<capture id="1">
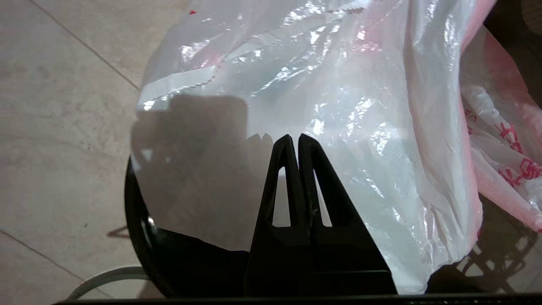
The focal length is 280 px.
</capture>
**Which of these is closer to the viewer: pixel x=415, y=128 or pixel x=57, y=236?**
Pixel x=415, y=128

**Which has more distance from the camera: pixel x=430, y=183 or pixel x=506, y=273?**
Pixel x=506, y=273

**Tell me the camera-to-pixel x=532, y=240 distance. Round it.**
65cm

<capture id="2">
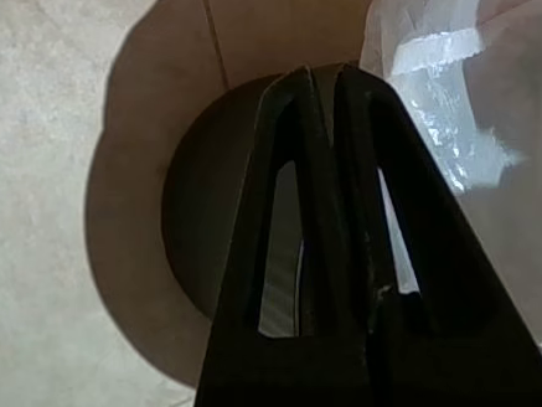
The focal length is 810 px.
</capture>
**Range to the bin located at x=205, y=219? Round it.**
53cm

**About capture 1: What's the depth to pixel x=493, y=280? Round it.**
63cm

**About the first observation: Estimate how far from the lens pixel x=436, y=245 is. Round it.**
20cm

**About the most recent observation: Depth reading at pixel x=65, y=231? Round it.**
54cm

